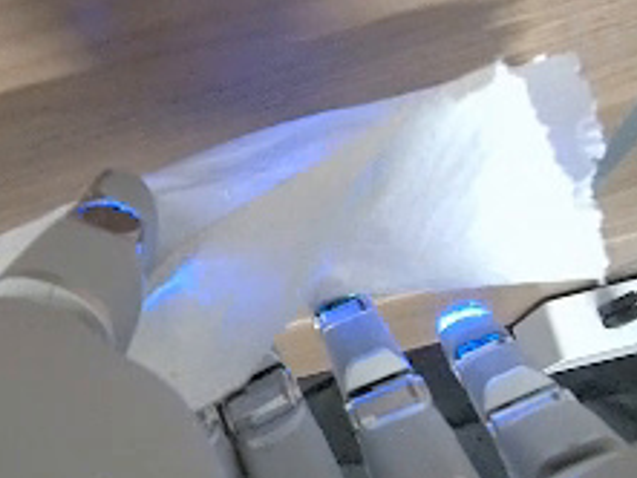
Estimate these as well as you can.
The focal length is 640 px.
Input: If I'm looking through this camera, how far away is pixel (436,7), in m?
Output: Approximately 0.192 meters.
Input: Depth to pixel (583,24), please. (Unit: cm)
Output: Pixel (583,24) sits about 22.4 centimeters away.
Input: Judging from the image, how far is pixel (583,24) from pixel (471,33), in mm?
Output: My estimate is 37 millimeters.
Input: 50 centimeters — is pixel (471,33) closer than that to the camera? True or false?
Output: true
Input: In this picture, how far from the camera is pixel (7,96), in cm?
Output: Its depth is about 15.9 centimeters.
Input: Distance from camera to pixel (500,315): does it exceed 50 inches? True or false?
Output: false
